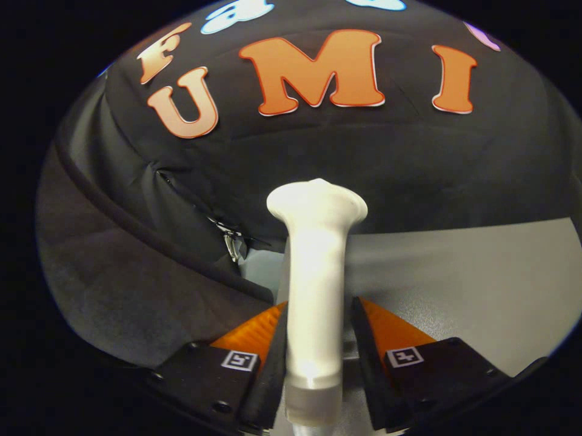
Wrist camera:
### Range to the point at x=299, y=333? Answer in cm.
Roughly 10.0 cm.

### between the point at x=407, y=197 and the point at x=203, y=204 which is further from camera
The point at x=203, y=204 is deeper.

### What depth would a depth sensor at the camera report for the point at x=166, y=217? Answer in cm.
Looks like 102.8 cm.

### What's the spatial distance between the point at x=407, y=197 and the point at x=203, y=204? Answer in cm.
Estimated: 112.2 cm.

